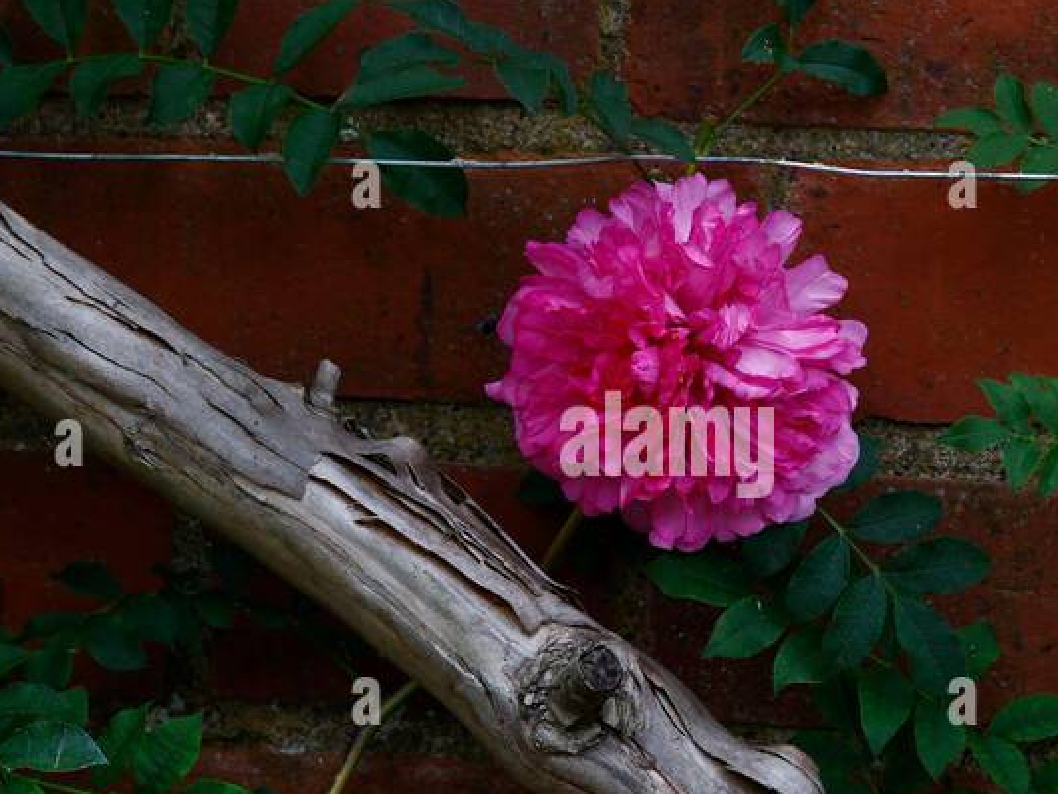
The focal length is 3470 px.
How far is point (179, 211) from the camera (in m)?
0.90
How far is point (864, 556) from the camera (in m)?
0.87
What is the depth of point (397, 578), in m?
0.83
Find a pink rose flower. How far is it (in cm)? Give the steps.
Position in the image: (683, 364)
Endpoints: (566, 241), (812, 501)
Span in the image = sqrt((812 - 566)^2 + (501 - 241)^2) = 358 px
Real span ≈ 8.7 cm
Depth = focal length * real span / span in the image = 3470 * 8.7 / 358 = 84.3 cm
